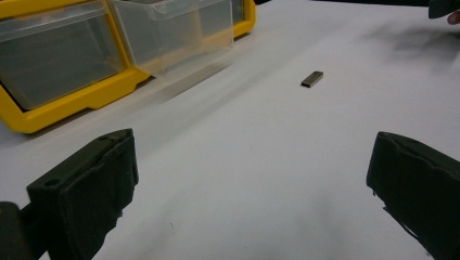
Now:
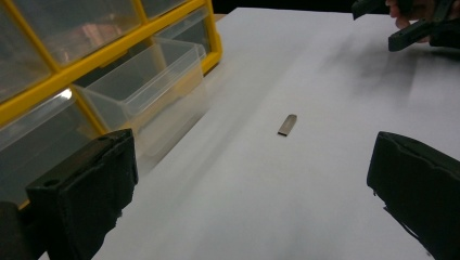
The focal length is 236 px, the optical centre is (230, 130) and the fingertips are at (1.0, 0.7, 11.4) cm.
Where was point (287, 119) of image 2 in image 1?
[312, 75]
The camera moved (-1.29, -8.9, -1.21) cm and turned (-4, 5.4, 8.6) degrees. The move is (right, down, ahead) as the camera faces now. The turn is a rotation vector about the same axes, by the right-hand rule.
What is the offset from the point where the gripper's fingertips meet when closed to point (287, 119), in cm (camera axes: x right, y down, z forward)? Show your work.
Match in image 1: (312, 75)
Lens distortion: small
Corrected for the turn = (312, 75) rotated by (4, -5.4, -8.6) degrees = (279, 49)
Parallax in y = 49 - 119 = -70 px
Pixels from centre = 49 - 130 = -81 px
Depth = (focal length * move down - pixels from centre * move ahead) / parallax = (236 * (-8.9) - (-81) * (-1.21)) / (-70) = (-2100.4 - 98.01) / (-70) = -2198.41 / (-70) = 31.4 cm
Right of the camera = (x - centre x) * depth / focal length = (287 - 230) * 31.4 / 236 = 7.6 cm
Down from the camera = (y - centre y) * depth / focal length = (119 - 130) * 31.4 / 236 = -1.5 cm
From the fingertips = (right, down, depth) - fingertips = (7.6, -1.5, 31.4) - (1.0, 0.7, 11.4) = (6.6, -2.2, 20.0) cm
Between the fingers? no
